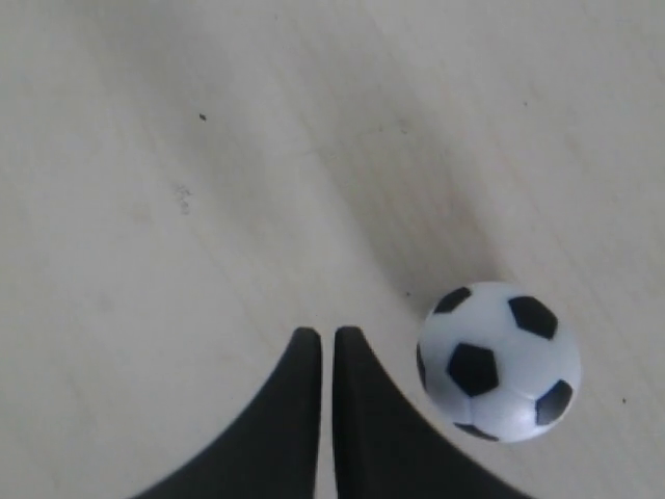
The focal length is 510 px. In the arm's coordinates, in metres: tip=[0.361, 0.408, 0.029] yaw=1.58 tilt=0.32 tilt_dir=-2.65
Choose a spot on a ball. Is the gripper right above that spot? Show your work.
Ball: pixel (500, 368)
Where the gripper would land: (338, 338)
Offset right in the picture ≈ 0.035 m
Offset up in the picture ≈ 0.007 m, after correcting for the viewing angle (in raw pixels, the point is below the landing spot)
Picture right, in the arm's axes = (cos(yaw), sin(yaw)) = (cos(1.58), sin(1.58)) = (-0.009, 1.000)
Picture up, in the arm's axes = (-sin(yaw), cos(yaw)) = (-1.000, -0.009)
Move = offset right * picture right + offset up * picture up = 0.035 * (-0.009, 1.000) + 0.007 * (-1.000, -0.009) = (-0.007, 0.035) m
New position = tip + move = (0.361, 0.408) + (-0.007, 0.035) = (0.354, 0.443) m
Distance to move = sqrt((-0.007)^2 + 0.035^2) = 0.036 m
Lined up (within 0.02 m)? 0.036 >= 0.02, so no
